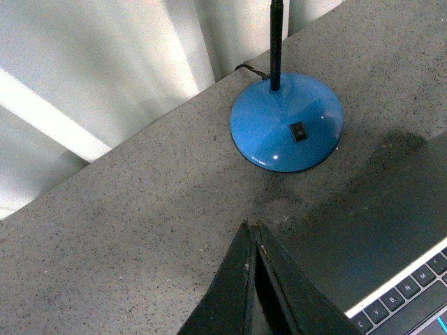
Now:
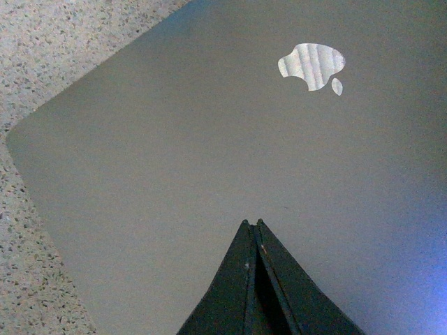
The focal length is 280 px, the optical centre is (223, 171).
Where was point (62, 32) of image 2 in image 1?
hidden
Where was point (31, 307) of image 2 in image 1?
out of view
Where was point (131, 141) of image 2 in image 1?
hidden
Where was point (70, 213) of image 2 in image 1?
out of view
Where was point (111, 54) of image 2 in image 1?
hidden
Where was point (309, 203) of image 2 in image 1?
out of view
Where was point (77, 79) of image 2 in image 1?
hidden
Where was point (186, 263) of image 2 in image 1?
out of view
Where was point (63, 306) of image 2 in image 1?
out of view
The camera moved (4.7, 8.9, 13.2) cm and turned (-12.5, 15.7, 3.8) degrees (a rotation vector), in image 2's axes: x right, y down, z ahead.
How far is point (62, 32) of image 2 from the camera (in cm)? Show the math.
Match in image 1: hidden, so can't triangulate
Estimated depth ~ 18.8 cm
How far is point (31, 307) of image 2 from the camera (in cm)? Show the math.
Match in image 1: out of view, so can't triangulate
Estimated depth ~ 15.5 cm
